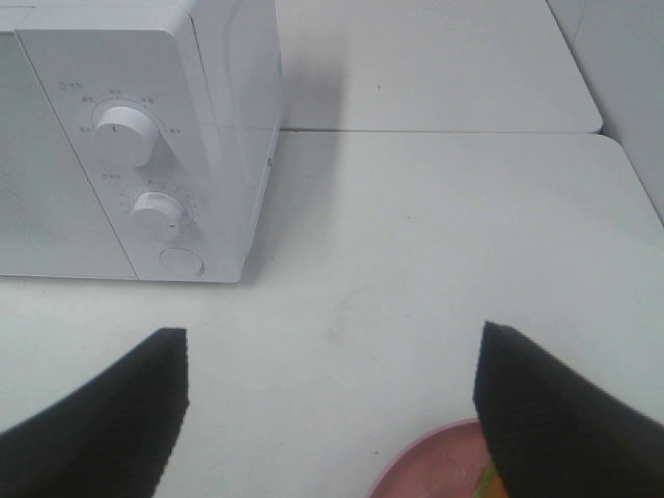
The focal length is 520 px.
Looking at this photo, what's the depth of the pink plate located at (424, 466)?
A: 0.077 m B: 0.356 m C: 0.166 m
B
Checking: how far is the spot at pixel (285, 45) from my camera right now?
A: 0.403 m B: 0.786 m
B
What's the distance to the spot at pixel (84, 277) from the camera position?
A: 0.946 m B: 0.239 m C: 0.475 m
C
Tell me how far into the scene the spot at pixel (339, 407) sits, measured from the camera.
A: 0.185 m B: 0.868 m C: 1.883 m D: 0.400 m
D
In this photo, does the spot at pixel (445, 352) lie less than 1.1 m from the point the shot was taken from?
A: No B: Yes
B
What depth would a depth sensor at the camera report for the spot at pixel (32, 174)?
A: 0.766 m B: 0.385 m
B
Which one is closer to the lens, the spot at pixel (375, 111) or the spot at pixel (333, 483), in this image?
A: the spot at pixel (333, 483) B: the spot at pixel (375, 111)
A
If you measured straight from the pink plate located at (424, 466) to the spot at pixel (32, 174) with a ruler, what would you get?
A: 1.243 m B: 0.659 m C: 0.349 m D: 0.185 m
C
